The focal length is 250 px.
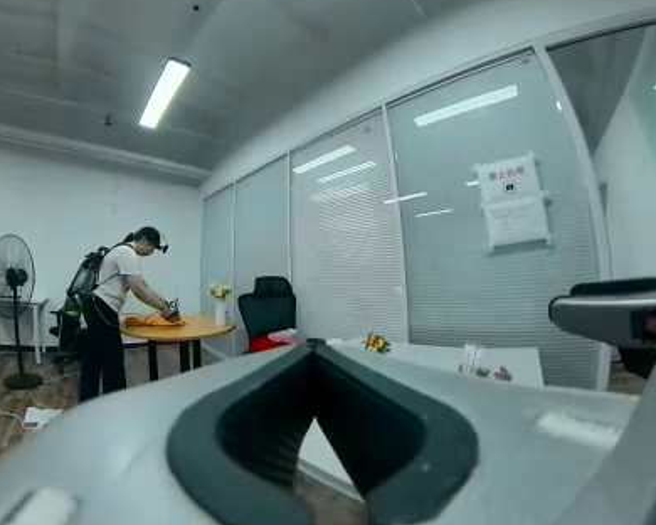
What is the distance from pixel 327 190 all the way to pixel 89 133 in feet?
11.984

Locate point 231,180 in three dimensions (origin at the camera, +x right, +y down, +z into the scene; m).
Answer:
(-1.254, -1.038, 3.015)

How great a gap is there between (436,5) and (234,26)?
74.25 inches

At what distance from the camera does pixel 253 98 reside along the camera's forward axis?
2775 millimetres

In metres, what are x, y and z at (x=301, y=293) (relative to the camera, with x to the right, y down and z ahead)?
(-0.221, 0.270, 2.177)

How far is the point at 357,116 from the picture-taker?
68.78 inches

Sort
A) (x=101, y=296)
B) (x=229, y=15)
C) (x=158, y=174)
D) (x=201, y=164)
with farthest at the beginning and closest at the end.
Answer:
(x=201, y=164) > (x=158, y=174) > (x=229, y=15) > (x=101, y=296)

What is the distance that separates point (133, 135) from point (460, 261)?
14.562 feet

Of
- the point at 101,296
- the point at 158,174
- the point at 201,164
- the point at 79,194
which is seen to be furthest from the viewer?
the point at 201,164

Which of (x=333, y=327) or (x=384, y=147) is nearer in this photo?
(x=384, y=147)

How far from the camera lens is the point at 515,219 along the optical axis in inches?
45.50

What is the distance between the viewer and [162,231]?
3.308 m

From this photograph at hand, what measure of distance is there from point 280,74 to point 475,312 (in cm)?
302.0

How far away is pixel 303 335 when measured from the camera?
2.166 m

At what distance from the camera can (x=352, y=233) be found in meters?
1.841

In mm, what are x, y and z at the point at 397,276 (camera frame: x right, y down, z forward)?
(446, 97, 1617)

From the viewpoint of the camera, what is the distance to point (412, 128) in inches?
58.88

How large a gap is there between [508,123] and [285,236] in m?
1.928

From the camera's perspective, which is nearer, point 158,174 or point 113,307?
point 113,307

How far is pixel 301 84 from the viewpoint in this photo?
86.08 inches

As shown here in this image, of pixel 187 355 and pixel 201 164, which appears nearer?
pixel 187 355

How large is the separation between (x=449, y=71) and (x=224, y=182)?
2.929 meters

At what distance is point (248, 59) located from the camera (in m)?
2.198
